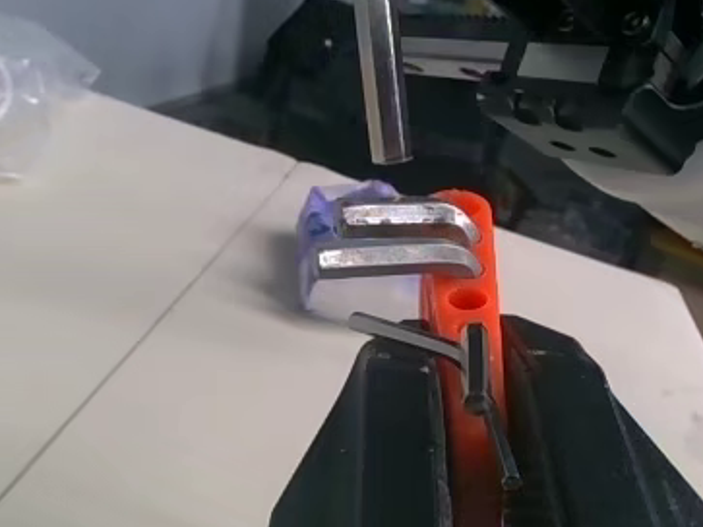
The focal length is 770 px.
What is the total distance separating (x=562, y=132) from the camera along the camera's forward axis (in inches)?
5.73

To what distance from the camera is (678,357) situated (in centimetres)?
58.5

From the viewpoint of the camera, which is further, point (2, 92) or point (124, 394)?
point (2, 92)

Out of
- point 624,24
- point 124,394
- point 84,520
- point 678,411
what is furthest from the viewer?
point 678,411

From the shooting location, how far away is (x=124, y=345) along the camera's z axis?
0.396 metres

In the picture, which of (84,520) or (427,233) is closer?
(427,233)

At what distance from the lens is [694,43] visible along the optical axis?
14.0cm

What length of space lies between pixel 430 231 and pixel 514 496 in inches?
1.31

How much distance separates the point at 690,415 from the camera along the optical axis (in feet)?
1.672

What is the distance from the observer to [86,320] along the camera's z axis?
0.406 m

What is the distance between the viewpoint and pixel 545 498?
66 mm

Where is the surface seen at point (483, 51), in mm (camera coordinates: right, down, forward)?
(26, -42, 151)

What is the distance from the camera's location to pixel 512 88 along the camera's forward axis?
144mm

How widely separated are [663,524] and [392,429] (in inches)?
0.96

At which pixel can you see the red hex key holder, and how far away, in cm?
[463, 270], 9.1 cm

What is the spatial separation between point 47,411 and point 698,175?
11.12 inches

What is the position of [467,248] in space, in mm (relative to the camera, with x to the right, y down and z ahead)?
(14, -2, 94)

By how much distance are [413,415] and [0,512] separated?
10.40 inches
